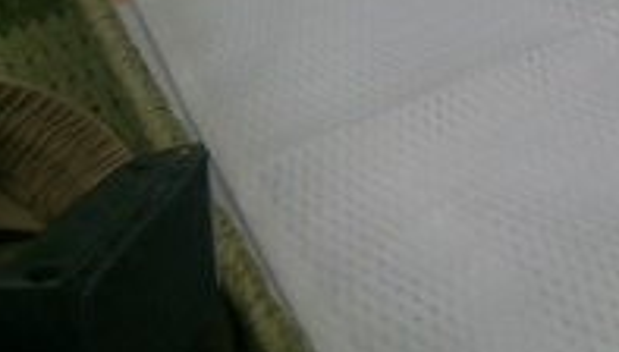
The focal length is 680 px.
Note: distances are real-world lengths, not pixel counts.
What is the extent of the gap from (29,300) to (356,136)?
23.2 cm

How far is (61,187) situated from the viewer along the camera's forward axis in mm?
252

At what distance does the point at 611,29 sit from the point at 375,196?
0.498 feet

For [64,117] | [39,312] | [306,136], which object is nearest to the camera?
[39,312]

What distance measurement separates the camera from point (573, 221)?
0.842 ft

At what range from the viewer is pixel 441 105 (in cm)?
30.0

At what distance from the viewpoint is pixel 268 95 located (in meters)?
0.316

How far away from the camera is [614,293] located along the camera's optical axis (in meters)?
0.236

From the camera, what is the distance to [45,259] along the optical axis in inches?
2.90

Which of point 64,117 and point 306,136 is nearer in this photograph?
point 64,117

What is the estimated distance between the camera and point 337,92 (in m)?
0.312

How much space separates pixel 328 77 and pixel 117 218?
9.68 inches

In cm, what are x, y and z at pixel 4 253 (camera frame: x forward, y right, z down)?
(26.1, -10.6, 2.7)

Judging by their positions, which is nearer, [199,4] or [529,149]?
[529,149]

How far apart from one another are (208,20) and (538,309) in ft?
0.714

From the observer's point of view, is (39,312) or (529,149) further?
(529,149)

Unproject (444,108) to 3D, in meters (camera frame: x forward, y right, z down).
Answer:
(0.299, 0.061, -0.030)

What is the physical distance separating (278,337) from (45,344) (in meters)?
0.055

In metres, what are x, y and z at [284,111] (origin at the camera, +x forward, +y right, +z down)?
(0.309, -0.010, -0.029)

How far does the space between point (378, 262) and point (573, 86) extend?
0.126 metres

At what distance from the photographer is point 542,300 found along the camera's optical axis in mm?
239

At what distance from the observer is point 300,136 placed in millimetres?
299

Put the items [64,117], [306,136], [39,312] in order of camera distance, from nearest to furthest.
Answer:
[39,312] < [64,117] < [306,136]
